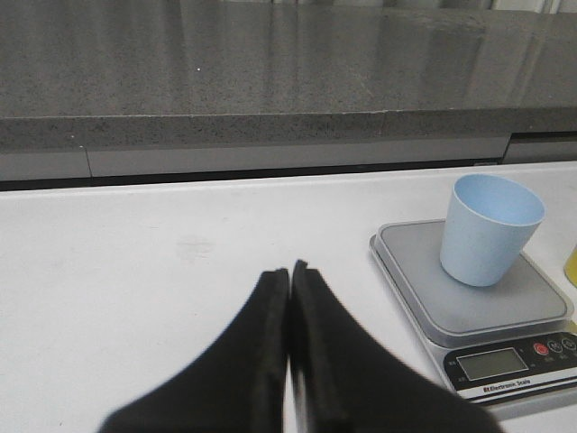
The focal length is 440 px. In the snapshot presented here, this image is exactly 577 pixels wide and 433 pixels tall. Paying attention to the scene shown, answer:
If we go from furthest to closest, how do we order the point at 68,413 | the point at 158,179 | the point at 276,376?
the point at 158,179
the point at 68,413
the point at 276,376

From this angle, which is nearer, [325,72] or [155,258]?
[155,258]

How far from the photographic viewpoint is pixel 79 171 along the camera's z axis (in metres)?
0.553

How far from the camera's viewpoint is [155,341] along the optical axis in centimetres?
38.1

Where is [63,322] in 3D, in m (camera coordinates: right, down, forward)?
(-0.197, 0.110, 0.390)

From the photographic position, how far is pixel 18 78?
57.7cm

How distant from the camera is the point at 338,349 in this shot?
7.8cm

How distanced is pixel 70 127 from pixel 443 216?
0.456 metres

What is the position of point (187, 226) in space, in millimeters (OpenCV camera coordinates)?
(-116, 35, 509)

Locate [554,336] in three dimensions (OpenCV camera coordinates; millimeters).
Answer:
(231, 122, 388)

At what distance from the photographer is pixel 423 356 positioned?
0.385 m

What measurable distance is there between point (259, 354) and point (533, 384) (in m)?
0.359

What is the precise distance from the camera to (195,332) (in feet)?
1.281

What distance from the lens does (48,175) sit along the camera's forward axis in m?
0.548

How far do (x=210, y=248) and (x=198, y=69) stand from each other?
30.4cm

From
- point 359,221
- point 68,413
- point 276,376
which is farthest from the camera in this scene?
point 359,221

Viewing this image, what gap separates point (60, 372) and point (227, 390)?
35.2 centimetres

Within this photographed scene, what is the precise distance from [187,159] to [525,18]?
39.24 inches

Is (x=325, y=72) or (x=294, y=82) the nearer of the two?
(x=294, y=82)

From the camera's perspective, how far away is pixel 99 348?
372 mm

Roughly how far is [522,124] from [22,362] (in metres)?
0.652

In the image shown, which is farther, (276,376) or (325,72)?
(325,72)

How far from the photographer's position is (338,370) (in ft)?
0.233
